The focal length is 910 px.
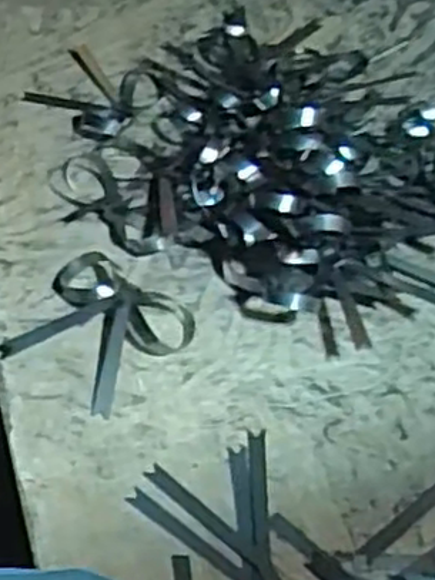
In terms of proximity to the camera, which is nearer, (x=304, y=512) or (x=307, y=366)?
(x=304, y=512)

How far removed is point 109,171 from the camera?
0.61 metres

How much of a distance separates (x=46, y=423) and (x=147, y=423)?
5.7cm

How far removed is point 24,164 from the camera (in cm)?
61.0

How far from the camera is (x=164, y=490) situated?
48.5 centimetres

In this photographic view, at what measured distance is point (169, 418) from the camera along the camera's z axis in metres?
0.51

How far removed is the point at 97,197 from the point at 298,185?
5.48 inches

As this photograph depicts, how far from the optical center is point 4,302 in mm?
544

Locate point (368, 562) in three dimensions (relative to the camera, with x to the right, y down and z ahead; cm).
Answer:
(7.9, 14.4, 47.7)

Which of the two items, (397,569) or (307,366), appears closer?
(397,569)

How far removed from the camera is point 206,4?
75.4 cm

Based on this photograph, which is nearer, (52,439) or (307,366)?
(52,439)

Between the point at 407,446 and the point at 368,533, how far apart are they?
60mm

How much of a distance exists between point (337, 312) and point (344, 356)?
32 millimetres

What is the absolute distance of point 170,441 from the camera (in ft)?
1.65

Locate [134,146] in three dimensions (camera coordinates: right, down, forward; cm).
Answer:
(-5.8, -9.9, 63.2)

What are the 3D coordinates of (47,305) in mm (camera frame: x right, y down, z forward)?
(-103, 10, 543)

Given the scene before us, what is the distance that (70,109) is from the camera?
0.65 metres

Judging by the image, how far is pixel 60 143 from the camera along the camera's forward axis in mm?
628

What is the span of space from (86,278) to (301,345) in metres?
0.14

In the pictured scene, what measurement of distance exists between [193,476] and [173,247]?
160 mm
